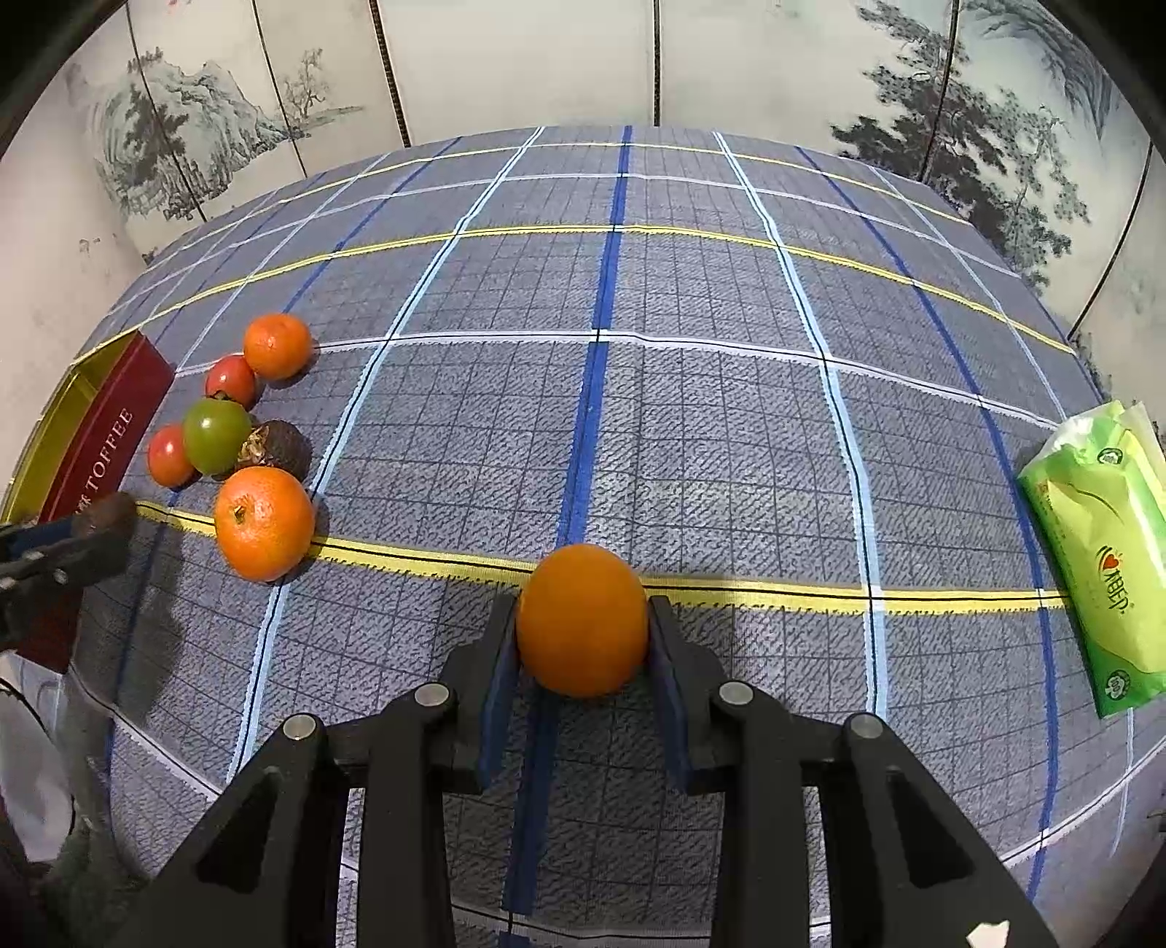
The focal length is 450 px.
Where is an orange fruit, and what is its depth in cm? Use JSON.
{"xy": [581, 620], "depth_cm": 9.8}
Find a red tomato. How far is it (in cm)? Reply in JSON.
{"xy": [228, 376], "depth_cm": 16.7}
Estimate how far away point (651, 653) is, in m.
0.099
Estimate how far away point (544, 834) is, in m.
0.096
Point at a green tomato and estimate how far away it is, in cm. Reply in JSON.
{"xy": [216, 426], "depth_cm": 14.7}
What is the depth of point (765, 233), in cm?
23.8
